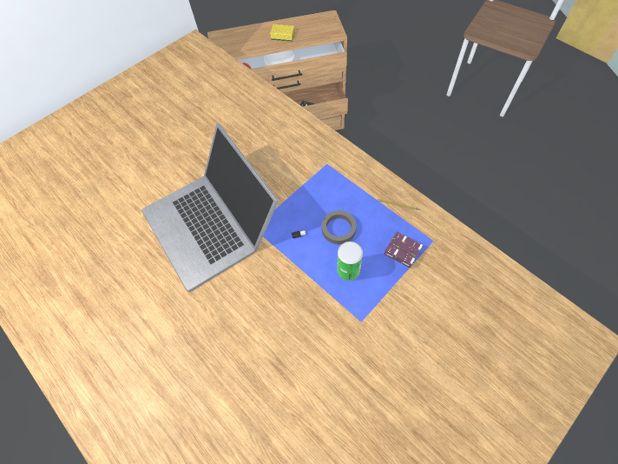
deeper object, the can at 349,260 vs the laptop at 213,215: laptop
the box at 403,249 camera depth (mm): 1142
range to the surface at 227,255 (mm): 1181
the surface at 239,258 depth value (mm): 1173
depth reading for the surface at 432,315 (mm): 1073
dist the surface at 239,258 to the surface at 272,376 (mm): 348
distance camera to the surface at 272,376 (mm): 1021
3D distance between the laptop at 213,215 and the can at 349,260 (mm): 469
